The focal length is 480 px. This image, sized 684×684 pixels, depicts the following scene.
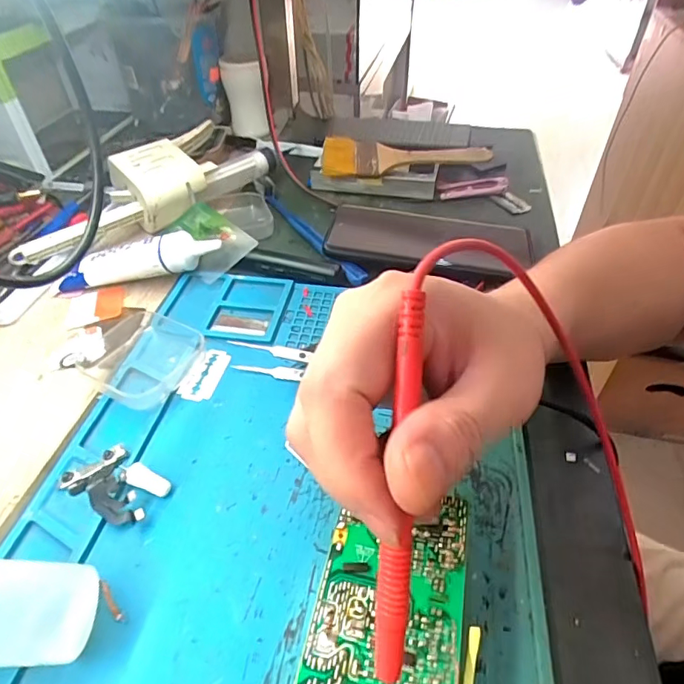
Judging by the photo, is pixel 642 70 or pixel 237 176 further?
pixel 642 70

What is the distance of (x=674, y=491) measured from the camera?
1.069 meters

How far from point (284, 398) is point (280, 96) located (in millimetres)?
490

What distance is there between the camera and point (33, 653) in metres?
0.181

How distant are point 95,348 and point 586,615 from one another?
320 millimetres

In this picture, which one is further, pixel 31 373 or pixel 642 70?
pixel 642 70

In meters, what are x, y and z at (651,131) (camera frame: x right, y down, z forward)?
(0.569, -0.386, 0.887)

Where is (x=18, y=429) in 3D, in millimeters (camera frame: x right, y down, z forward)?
(-193, 52, 288)

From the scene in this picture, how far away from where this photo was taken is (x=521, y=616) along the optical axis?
0.679ft

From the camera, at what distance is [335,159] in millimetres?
466

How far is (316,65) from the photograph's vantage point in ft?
1.836

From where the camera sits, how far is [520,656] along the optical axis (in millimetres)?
196

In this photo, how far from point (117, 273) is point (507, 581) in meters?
0.334

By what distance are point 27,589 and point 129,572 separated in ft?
0.141

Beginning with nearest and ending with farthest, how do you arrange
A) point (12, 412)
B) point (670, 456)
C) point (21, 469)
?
point (21, 469), point (12, 412), point (670, 456)

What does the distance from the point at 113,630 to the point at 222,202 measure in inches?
13.97

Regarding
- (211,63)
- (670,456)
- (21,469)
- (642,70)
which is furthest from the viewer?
(670,456)

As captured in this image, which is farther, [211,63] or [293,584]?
[211,63]

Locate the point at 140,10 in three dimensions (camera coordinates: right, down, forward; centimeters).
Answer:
(-20.1, -33.1, 48.1)

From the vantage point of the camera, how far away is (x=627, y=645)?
0.200 metres

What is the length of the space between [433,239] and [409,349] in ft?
1.039

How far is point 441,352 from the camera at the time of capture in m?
0.153

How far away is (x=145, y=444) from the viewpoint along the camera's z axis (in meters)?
0.271
